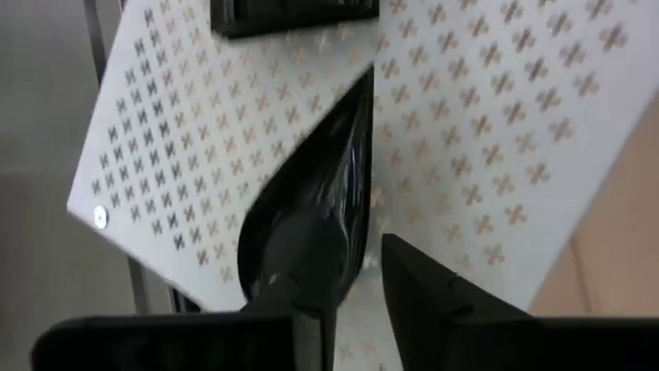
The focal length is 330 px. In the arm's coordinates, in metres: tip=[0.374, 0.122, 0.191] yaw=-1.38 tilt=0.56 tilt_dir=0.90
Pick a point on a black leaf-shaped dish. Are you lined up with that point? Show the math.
Black leaf-shaped dish: at (314, 206)
Where the gripper would land: (371, 244)
Error right in the image ≈ -0.020 m
Error up in the image ≈ 0.014 m
Image right, in the arm's axes = (cos(yaw), sin(yaw)) = (cos(-1.38), sin(-1.38)) = (0.190, -0.982)
Image up, in the arm's axes = (-sin(yaw), cos(yaw)) = (0.982, 0.190)
Move = error right × image right + error up × image up = -0.020 × (0.190, -0.982) + 0.014 × (0.982, 0.190) = (0.010, 0.022) m
New position = tip + move = (0.374, 0.122) + (0.010, 0.022) = (0.384, 0.144) m
Length of the move = √(0.010² + 0.022²) = 0.024 m
Lined up (within 0.02 m)? 0.024 ≥ 0.02, so no
